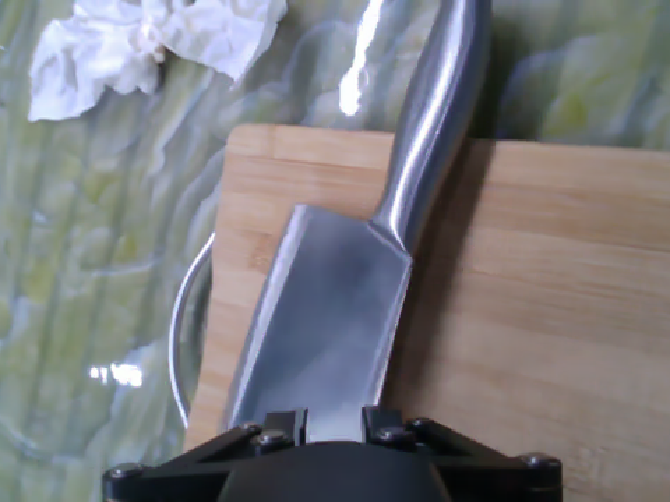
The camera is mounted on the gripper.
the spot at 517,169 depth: 269 mm
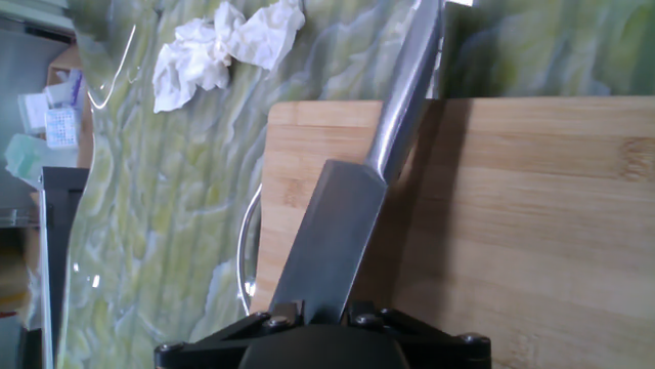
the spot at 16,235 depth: 2124 mm
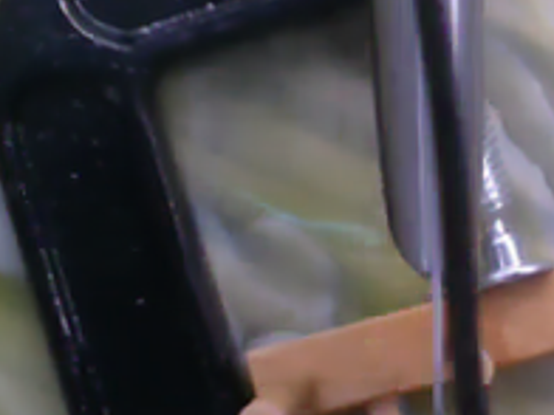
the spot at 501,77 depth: 354 mm
